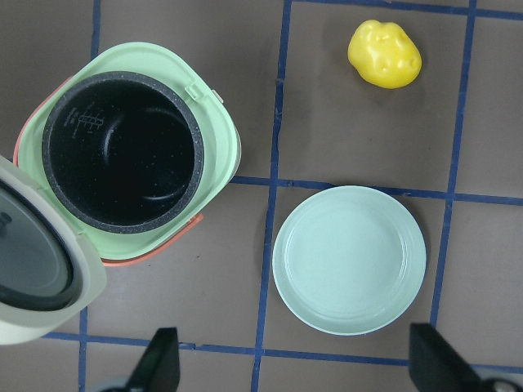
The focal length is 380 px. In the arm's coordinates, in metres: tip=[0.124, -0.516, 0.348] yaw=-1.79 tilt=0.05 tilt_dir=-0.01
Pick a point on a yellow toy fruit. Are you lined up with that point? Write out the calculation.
Yellow toy fruit: pixel (385, 54)
Where the gripper would land: (276, 227)
Offset right in the image ~ 0.130 m
Offset up in the image ~ 0.211 m
Image right, in the arm's axes = (cos(yaw), sin(yaw)) = (cos(-1.79), sin(-1.79)) = (-0.217, -0.976)
Image up, in the arm's axes = (-sin(yaw), cos(yaw)) = (0.976, -0.217)
Move = offset right * image right + offset up * image up = 0.130 * (-0.217, -0.976) + 0.211 * (0.976, -0.217) = (0.178, -0.173) m
Target = tip + move = (0.124, -0.516) + (0.178, -0.173) = (0.302, -0.689) m
Length of the move = sqrt(0.178**2 + (-0.173)**2) = 0.248 m
Lined up (within 0.02 m)? 0.248 >= 0.02, so no
